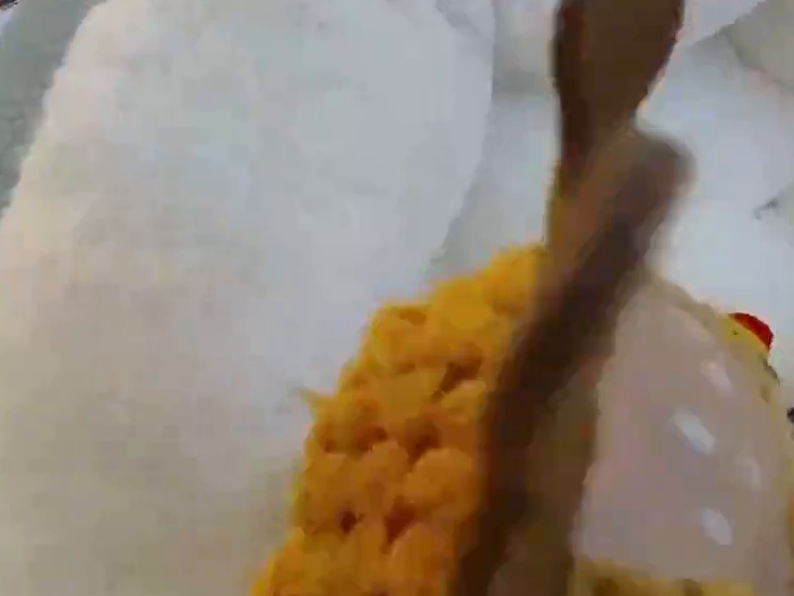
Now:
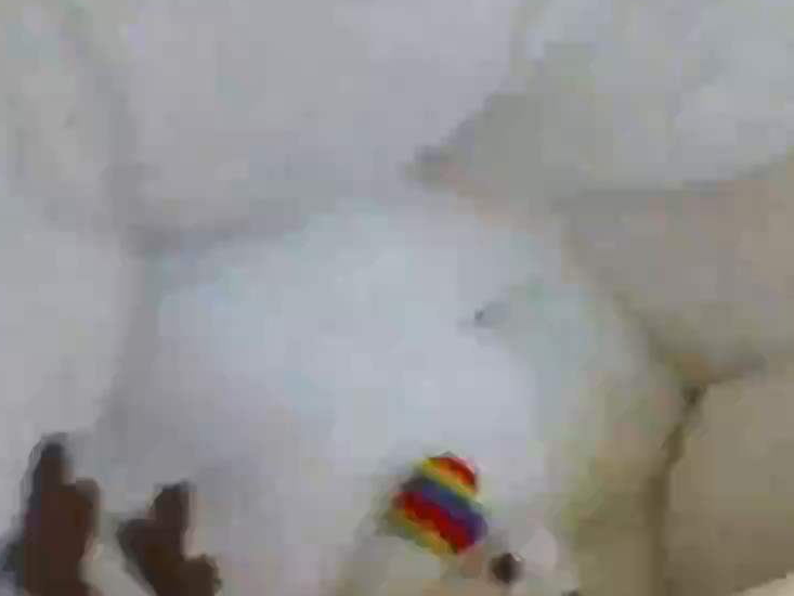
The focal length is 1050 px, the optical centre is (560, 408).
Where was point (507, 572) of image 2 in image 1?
out of view
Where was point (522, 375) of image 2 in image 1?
out of view
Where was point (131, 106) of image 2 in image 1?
out of view
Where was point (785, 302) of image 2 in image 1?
out of view
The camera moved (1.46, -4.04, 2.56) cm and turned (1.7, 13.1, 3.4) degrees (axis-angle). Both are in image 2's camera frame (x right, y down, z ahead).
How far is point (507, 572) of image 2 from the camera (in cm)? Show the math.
In image 1: out of view, so can't triangulate
Depth ≈ 34.4 cm
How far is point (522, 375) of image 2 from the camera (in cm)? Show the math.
In image 1: out of view, so can't triangulate
Depth ≈ 42.5 cm
